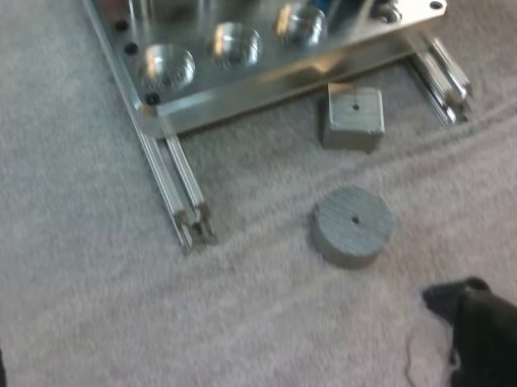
the round grooved disc seen at <352, 224> width:
47 mm
the square metal block seen at <352, 127> camera range:
443 mm
width of the square metal block seen at <352, 127>:
41 mm
the round grooved disc seen at <352, 224> observed depth:
409 mm
